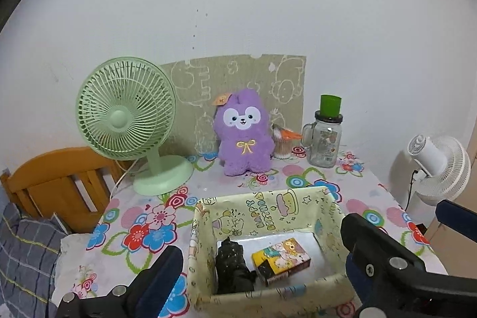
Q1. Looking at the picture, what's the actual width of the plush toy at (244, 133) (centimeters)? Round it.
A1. about 13cm

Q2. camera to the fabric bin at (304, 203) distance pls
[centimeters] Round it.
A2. about 31cm

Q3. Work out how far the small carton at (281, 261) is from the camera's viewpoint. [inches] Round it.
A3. about 11in

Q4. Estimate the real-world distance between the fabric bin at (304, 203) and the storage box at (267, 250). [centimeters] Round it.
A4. about 9cm

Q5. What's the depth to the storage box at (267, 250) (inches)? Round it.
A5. about 11in

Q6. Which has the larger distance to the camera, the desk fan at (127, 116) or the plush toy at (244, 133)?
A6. the plush toy

